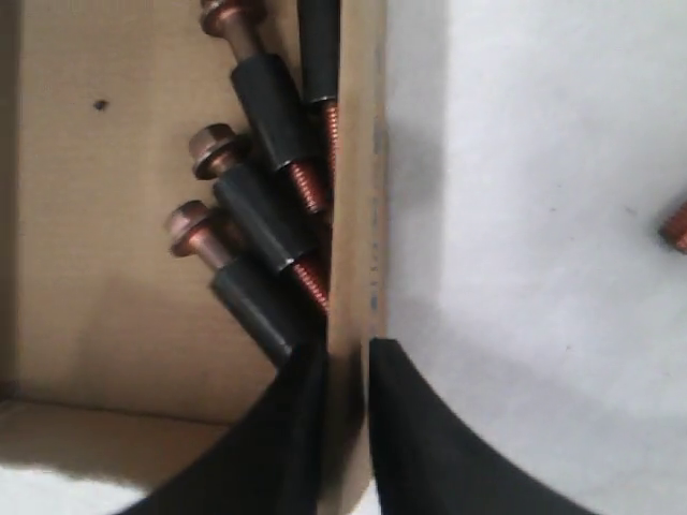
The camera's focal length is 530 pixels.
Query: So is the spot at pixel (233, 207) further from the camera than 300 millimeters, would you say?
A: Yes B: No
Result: B: No
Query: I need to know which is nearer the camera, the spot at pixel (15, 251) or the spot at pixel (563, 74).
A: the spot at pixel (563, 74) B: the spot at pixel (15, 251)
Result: A: the spot at pixel (563, 74)
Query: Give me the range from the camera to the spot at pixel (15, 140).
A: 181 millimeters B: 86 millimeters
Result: A: 181 millimeters
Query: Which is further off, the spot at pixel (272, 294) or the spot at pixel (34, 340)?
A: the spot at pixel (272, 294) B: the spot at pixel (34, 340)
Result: B: the spot at pixel (34, 340)
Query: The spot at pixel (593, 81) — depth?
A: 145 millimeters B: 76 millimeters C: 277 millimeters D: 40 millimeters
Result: A: 145 millimeters
